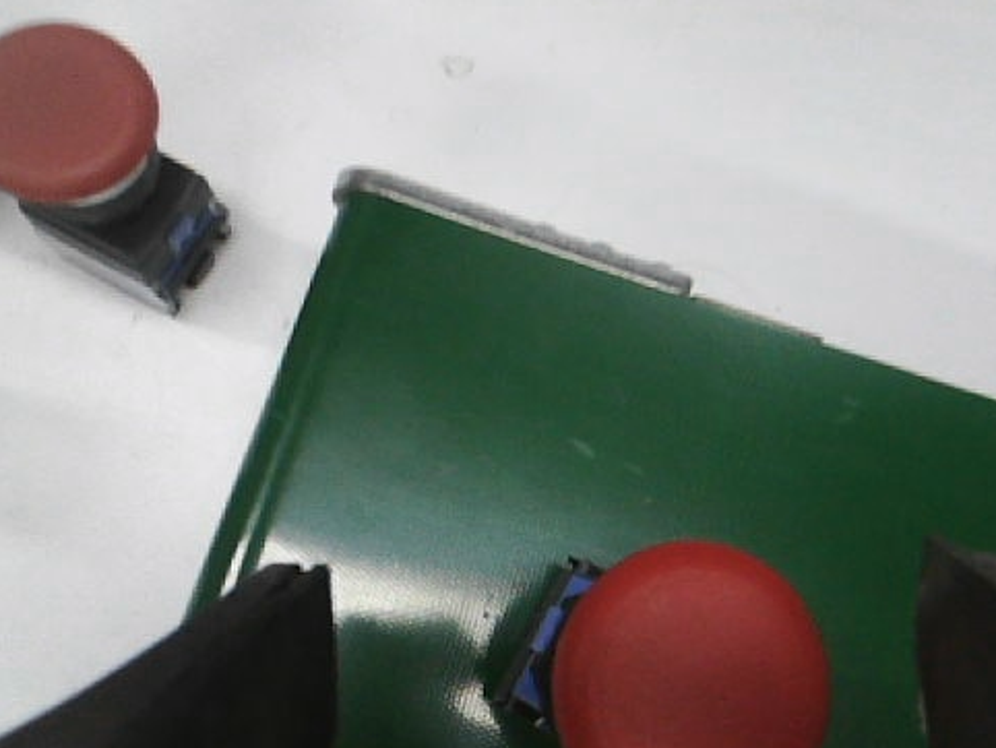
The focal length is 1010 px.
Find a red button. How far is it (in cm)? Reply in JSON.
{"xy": [691, 678], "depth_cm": 13.8}
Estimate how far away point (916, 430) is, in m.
0.228
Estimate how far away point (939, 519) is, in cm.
22.5
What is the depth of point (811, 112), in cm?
32.2
